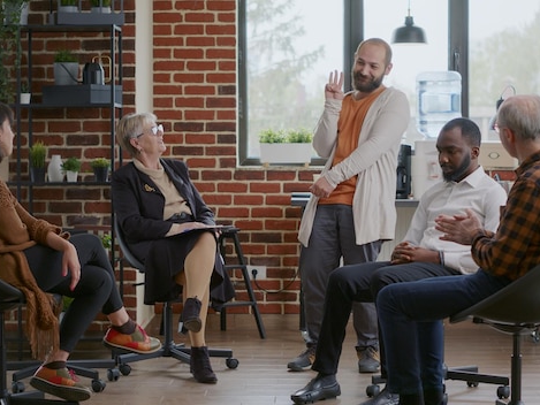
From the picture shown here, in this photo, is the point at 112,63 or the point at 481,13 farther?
the point at 481,13

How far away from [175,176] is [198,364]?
37.2 inches

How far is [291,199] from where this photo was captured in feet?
18.8

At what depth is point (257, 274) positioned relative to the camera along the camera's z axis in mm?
6250

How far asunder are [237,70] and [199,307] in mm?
2137

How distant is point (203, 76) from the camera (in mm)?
6183

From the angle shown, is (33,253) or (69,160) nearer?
(33,253)

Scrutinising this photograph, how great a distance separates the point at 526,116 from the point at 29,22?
126 inches

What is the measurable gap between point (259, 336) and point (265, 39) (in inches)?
73.7

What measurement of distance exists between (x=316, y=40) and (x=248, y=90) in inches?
20.4

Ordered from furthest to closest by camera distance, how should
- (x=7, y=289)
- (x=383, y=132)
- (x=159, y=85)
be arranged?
(x=159, y=85) → (x=383, y=132) → (x=7, y=289)

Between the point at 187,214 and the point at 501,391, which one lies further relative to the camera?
the point at 187,214

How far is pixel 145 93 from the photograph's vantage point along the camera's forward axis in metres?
5.97

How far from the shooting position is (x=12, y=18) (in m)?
5.15

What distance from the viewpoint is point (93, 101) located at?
17.0 ft

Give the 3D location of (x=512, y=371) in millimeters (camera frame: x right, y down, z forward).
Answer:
(847, 588, 3607)

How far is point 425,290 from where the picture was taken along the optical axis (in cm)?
342

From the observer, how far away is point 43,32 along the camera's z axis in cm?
552

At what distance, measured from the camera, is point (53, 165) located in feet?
17.4

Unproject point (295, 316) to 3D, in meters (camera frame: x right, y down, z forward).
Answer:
(0.15, 0.70, 6.25)

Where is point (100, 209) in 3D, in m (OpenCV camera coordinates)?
(-0.92, 0.04, 5.55)

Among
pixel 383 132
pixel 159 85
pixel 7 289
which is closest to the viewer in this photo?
pixel 7 289

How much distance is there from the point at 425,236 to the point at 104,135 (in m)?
2.15
